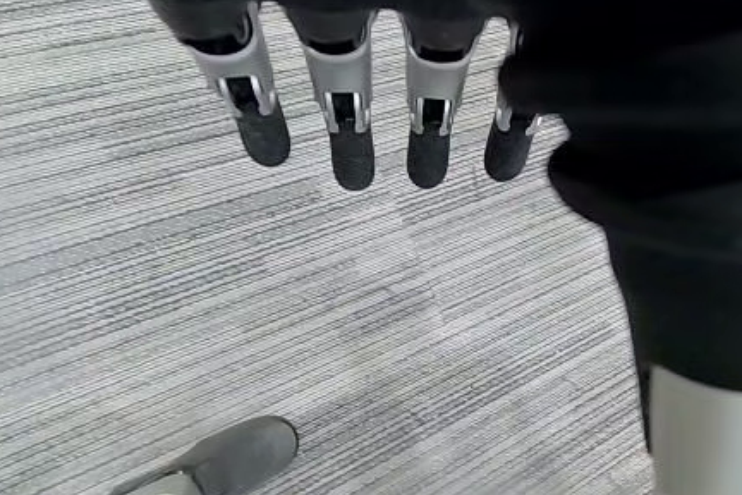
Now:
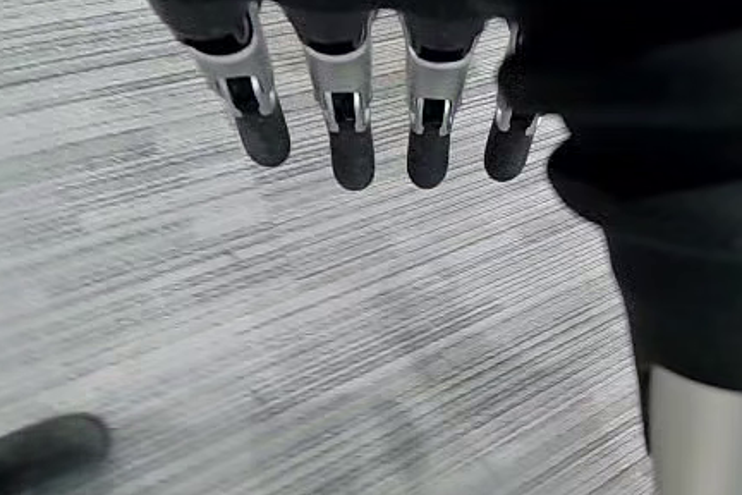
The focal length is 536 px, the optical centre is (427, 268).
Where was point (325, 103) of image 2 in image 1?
on the gripper
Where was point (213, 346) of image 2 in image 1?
[378, 371]
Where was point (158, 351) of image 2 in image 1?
[333, 376]
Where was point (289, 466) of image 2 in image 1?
[446, 481]
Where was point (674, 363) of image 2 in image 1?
on the gripper
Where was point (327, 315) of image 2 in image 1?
[469, 342]
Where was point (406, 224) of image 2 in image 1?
[528, 259]
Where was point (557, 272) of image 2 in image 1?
hidden
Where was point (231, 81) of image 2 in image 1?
on the gripper
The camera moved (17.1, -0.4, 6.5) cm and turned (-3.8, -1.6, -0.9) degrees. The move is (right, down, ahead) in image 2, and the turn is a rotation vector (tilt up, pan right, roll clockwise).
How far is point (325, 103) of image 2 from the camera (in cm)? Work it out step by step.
Same point in image 1: it moves with the camera, so can't triangulate
Estimated depth ≈ 15.6 cm
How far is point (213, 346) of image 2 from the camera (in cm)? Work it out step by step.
Same point in image 1: (378, 371)
Lens distortion: small
Corrected for the turn = (378, 371) rotated by (3.8, 1.6, 0.9) degrees = (392, 334)
Disparity in x = 392 − 213 = 179 px
Pixels from centre = 392 − 427 = -35 px
Depth = (focal length × move right − pixels from centre × move ahead) ÷ disparity = (536 × 17.1 − (-35) × 6.5) ÷ 179 = (9165.6 − (-227.5)) ÷ 179 = 9393.1 ÷ 179 = 52.5 cm
